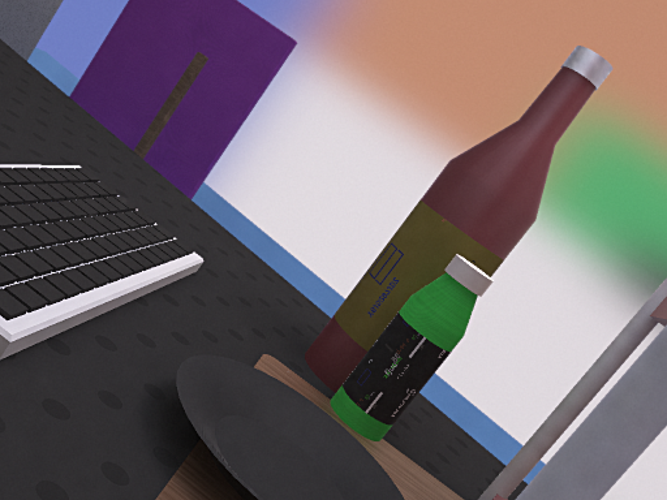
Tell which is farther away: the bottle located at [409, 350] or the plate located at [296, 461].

The bottle.

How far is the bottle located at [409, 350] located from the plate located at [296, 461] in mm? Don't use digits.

One hundred thirty-four millimetres.

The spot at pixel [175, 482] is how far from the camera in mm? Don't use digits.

Three hundred thirty millimetres.

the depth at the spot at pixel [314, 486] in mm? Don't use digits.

Four hundred six millimetres.

